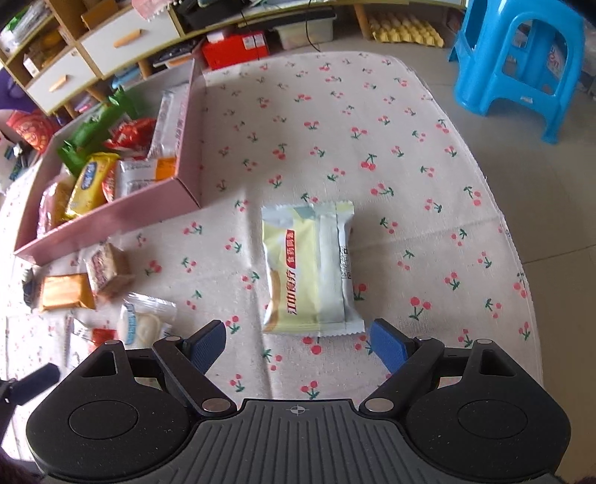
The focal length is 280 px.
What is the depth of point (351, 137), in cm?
22.2
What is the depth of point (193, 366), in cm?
7.3
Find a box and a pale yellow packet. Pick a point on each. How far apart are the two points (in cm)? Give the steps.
Box: pixel (292, 36), depth ~ 75.9 cm
Pale yellow packet: pixel (305, 239), depth ~ 17.9 cm
Gap across the image ~ 77.2 cm
Depth gap = 75.9 - 17.9 = 58.0 cm
Straight-line distance = sqrt(gap across the image**2 + depth gap**2) = sqrt(77.2**2 + 58.0**2) = 96.6 cm
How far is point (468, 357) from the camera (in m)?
0.073
